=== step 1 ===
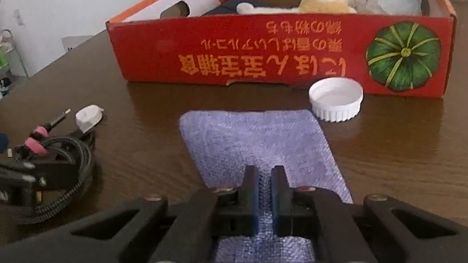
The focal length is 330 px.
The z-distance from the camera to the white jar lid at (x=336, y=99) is 0.241 m.
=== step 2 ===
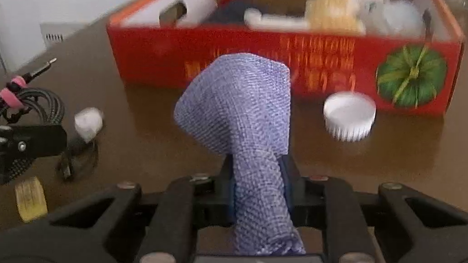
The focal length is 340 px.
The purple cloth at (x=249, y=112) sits 0.141 m from the camera.
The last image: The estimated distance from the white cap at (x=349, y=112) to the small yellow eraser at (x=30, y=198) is 0.252 m.
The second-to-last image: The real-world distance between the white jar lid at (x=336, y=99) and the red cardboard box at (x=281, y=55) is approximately 0.059 m.
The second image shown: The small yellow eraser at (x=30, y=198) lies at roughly 0.194 m from the camera.
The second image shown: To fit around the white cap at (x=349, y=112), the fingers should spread 0.041 m.
